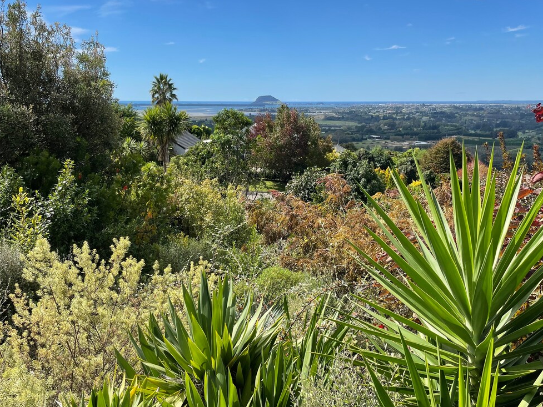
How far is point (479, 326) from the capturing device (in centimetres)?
168

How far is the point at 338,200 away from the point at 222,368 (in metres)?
6.46

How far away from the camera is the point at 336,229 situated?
6.77m

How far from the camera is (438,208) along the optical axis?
2007 millimetres

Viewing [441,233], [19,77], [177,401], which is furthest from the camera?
[19,77]

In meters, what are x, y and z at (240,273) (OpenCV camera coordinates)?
(-0.46, 1.05, 6.14)

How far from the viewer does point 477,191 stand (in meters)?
1.84

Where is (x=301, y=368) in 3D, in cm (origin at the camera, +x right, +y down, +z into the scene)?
(19, 104, 259)

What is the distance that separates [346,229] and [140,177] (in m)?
4.88

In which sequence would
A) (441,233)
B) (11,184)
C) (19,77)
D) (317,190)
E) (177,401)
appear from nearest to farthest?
(441,233) → (177,401) → (11,184) → (19,77) → (317,190)

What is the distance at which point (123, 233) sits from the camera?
7118 mm

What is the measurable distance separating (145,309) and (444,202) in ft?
13.8

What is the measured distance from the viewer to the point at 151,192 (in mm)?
8263

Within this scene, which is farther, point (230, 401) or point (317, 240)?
point (317, 240)

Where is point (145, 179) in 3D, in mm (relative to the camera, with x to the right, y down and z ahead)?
(-2655, -523, 8592)

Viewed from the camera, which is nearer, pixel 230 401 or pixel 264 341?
pixel 230 401

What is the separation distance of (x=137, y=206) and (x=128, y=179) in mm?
747

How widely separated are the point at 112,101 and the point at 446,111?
183ft

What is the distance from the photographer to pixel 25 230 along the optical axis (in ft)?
19.3

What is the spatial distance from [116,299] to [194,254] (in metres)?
3.43

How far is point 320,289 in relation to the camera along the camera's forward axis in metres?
3.86

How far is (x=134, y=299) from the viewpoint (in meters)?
4.02

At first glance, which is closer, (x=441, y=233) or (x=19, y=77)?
(x=441, y=233)
